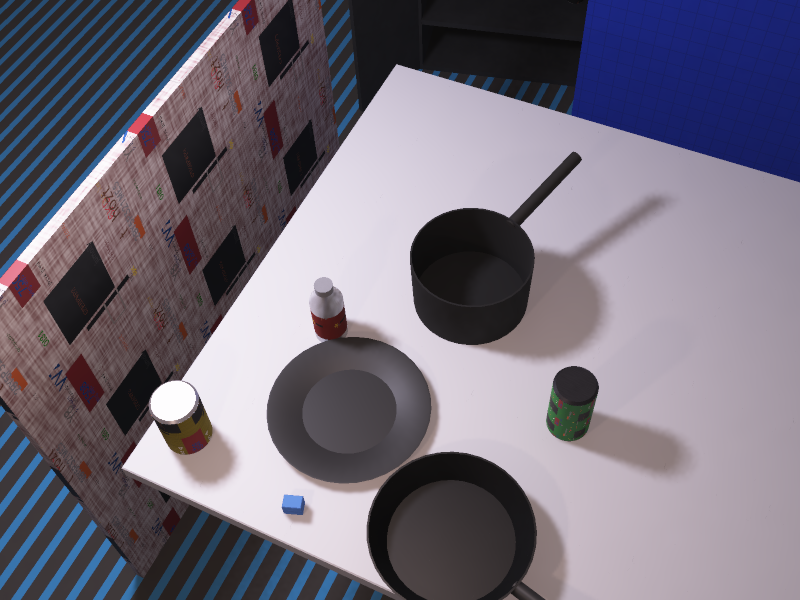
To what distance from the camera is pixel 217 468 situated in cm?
146.4

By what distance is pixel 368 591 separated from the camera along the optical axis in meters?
2.052

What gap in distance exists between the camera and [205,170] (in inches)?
68.59

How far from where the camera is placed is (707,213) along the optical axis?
5.609 ft

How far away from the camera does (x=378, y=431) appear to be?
1484 mm

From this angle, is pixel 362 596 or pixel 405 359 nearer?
pixel 405 359

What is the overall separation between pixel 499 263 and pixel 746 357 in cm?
43.2

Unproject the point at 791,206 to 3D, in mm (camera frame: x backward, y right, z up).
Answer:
(-1711, 701, 167)

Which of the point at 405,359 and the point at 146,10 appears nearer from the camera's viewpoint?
the point at 405,359

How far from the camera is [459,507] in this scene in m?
1.408

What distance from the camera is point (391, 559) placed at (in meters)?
1.368

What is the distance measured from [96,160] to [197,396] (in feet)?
5.284

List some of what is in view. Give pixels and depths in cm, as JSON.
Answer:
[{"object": "pot", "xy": [477, 268], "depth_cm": 165.5}, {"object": "can", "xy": [571, 403], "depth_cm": 136.9}]

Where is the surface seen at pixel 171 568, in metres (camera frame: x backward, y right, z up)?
(-2.098, -0.501, -0.589)

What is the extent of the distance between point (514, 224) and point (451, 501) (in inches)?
18.22

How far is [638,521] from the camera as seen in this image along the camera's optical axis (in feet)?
4.560

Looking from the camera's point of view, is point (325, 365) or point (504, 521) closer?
point (504, 521)

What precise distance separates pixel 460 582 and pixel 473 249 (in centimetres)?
58.7
